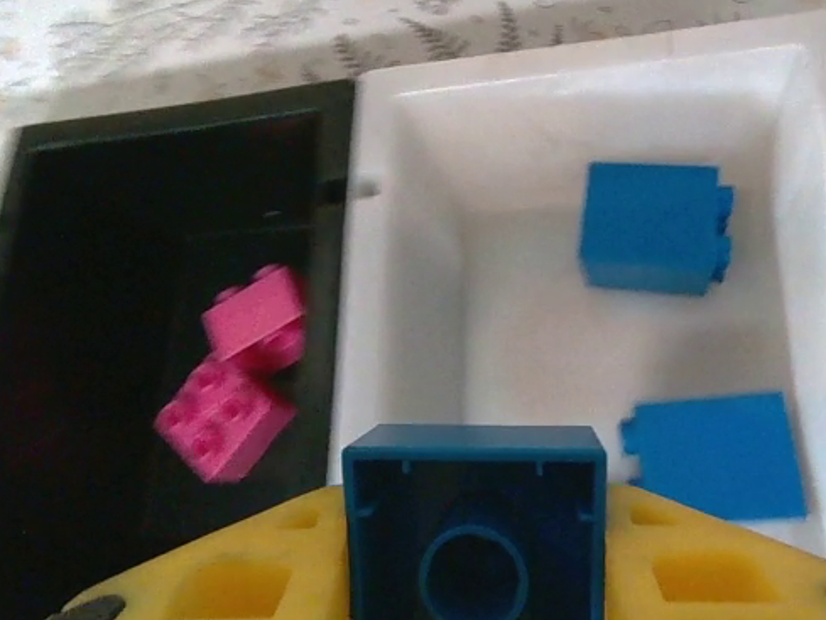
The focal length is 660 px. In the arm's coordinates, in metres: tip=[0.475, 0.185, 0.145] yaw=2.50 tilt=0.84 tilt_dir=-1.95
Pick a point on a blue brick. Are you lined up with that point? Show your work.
Blue brick: at (718, 455)
Going straight down, the gripper lands at: (474, 521)
Gap right in the picture ≈ 0.041 m
Gap up in the picture ≈ 0.014 m
Picture right, in the arm's axes = (cos(yaw), sin(yaw)) = (cos(2.50), sin(2.50)) = (-0.801, 0.598)
Picture up, in the arm's axes = (-sin(yaw), cos(yaw)) = (-0.598, -0.801)
Move = gap right × picture right + gap up × picture up = 0.041 × (-0.801, 0.598) + 0.014 × (-0.598, -0.801) = (-0.041, 0.013) m
New position = tip + move = (0.475, 0.185) + (-0.041, 0.013) = (0.434, 0.198) m
Length of the move = √((-0.041)² + 0.013²) = 0.043 m
Lined up (within 0.02 m)? 0.043 ≥ 0.02, so no
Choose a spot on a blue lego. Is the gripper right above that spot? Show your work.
Blue lego: at (473, 519)
Going straight down, the gripper lands at: (474, 521)
Gap right in the picture ≈ 0.004 m
Gap up in the picture ≈ -0.001 m
Picture right, in the arm's axes = (cos(yaw), sin(yaw)) = (cos(2.50), sin(2.50)) = (-0.801, 0.598)
Picture up, in the arm's axes = (-sin(yaw), cos(yaw)) = (-0.598, -0.801)
Move = gap right × picture right + gap up × picture up = 0.004 × (-0.801, 0.598) + (-0.001) × (-0.598, -0.801) = (-0.003, 0.003) m
New position = tip + move = (0.475, 0.185) + (-0.003, 0.003) = (0.472, 0.188) m
Length of the move = √((-0.003)² + 0.003²) = 0.004 m
Lined up (within 0.02 m)? 0.004 < 0.02, so yes
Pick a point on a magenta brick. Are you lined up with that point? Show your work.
Magenta brick: at (222, 421)
Going straight down, the gripper lands at: (474, 521)
Gap right in the picture ≈ -0.115 m
Gap up in the picture ≈ 0.032 m
Picture right, in the arm's axes = (cos(yaw), sin(yaw)) = (cos(2.50), sin(2.50)) = (-0.801, 0.598)
Picture up, in the arm's axes = (-sin(yaw), cos(yaw)) = (-0.598, -0.801)
Move = gap right × picture right + gap up × picture up = -0.115 × (-0.801, 0.598) + 0.032 × (-0.598, -0.801) = (0.073, -0.094) m
New position = tip + move = (0.475, 0.185) + (0.073, -0.094) = (0.548, 0.091) m
Length of the move = √(0.073² + (-0.094)²) = 0.119 m
Lined up (within 0.02 m)? 0.119 ≥ 0.02, so no
